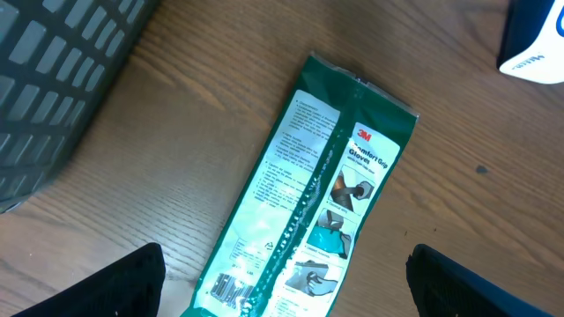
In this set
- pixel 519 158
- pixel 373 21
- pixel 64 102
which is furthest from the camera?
pixel 519 158

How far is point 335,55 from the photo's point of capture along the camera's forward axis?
1.100 ft

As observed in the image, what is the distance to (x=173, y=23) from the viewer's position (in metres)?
0.313

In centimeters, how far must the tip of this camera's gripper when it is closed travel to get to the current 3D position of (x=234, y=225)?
19.3

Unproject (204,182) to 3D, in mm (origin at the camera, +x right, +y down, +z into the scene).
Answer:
(-88, 26, 316)

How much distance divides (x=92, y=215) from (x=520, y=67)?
1.704 feet

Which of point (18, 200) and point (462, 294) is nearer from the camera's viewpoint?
point (462, 294)

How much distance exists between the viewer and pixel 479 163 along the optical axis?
0.357m

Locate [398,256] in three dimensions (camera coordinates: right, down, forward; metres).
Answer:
(0.138, 0.118, 0.342)

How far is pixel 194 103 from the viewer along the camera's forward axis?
31.5cm

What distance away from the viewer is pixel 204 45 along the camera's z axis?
0.317 m

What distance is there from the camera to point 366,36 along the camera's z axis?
340 mm

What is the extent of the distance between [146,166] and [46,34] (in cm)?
16.0

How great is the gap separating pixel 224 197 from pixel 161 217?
0.070 meters

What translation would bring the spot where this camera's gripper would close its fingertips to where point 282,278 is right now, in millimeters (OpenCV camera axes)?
(-1, 85, 187)

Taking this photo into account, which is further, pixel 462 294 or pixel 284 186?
pixel 284 186

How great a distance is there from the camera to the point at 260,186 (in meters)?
0.281

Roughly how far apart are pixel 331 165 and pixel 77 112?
24.0cm

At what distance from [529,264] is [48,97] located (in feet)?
1.777

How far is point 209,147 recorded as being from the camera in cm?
31.7

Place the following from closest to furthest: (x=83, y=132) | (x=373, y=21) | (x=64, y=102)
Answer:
(x=64, y=102) < (x=83, y=132) < (x=373, y=21)

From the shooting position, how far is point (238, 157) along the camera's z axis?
321 millimetres

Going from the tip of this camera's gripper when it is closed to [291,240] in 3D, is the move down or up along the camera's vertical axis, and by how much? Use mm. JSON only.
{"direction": "down", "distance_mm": 46}

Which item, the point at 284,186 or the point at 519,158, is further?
the point at 519,158

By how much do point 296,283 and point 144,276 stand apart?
8.76 inches

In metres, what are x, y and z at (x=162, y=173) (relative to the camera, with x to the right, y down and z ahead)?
(-0.132, 0.015, 0.311)

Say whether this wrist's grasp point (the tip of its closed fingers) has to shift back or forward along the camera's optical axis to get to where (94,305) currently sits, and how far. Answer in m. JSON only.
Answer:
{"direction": "back", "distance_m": 0.030}
